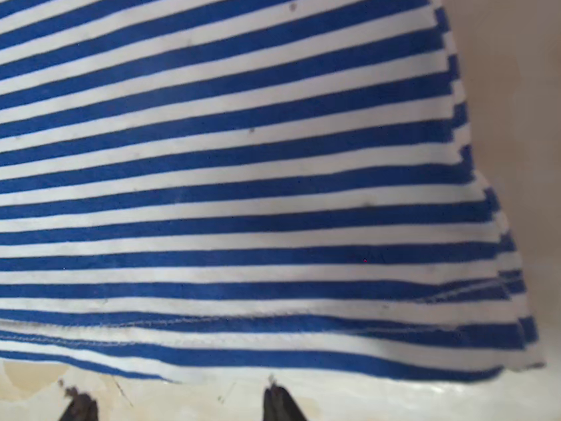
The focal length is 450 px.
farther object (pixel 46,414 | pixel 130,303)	pixel 46,414
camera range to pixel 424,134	0.115 metres
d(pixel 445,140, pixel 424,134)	0.005 metres
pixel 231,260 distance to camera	0.134 metres
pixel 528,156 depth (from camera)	0.112 metres
